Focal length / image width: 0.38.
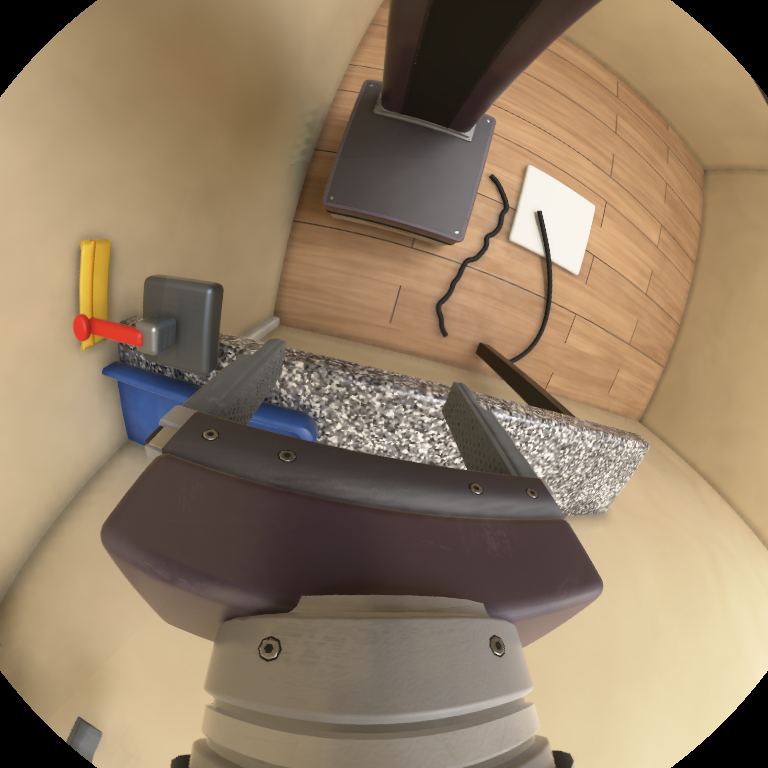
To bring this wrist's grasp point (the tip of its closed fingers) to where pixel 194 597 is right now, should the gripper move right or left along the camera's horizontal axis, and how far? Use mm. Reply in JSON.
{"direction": "left", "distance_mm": 20}

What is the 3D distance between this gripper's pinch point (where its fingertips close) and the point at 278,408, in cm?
14.9

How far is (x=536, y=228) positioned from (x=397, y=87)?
714 millimetres

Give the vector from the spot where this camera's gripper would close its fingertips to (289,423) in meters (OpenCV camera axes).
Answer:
(-0.083, 0.043, 0.088)

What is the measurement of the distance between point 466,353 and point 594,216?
2.809 ft

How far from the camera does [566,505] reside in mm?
407

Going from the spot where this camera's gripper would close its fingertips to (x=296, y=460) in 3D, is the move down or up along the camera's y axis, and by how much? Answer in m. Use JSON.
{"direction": "down", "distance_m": 0.022}

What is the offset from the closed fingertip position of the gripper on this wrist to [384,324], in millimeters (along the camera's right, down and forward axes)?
(12, -210, 837)

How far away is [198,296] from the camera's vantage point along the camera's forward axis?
208 mm

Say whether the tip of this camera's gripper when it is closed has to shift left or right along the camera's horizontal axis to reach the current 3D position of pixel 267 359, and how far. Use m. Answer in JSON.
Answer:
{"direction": "left", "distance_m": 0.049}

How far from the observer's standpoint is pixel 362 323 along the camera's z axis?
1018 millimetres

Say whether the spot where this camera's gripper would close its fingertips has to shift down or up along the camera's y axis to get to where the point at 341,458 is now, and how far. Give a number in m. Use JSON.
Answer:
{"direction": "down", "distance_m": 0.023}

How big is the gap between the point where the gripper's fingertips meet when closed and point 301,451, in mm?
119

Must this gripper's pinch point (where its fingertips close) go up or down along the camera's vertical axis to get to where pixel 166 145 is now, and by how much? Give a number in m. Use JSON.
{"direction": "up", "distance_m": 0.298}

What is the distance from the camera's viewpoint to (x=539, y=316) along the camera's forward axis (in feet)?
3.374

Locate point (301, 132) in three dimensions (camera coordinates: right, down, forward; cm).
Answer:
(-23.7, -72.1, 58.3)

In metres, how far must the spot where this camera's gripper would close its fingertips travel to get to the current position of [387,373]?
0.142

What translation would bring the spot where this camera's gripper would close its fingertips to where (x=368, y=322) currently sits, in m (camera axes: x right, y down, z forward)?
(-0.045, -0.216, 0.832)

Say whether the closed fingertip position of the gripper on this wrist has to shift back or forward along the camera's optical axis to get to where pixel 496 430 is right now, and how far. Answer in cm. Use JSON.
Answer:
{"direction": "back", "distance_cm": 5.1}

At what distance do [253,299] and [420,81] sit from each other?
704 mm
